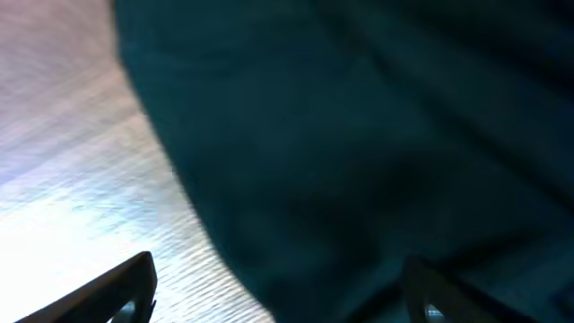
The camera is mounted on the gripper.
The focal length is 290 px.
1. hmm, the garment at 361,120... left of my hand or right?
My answer: right.
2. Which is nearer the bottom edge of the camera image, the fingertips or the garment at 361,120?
The fingertips are nearer the bottom of the camera image than the garment at 361,120.
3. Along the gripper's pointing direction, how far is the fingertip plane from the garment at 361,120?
5.6 cm.
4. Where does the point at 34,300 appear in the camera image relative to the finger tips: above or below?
The point at 34,300 appears below the finger tips in the camera image.
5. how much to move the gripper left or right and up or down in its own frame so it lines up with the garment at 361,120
It's 3.5 cm right and 3.3 cm up.
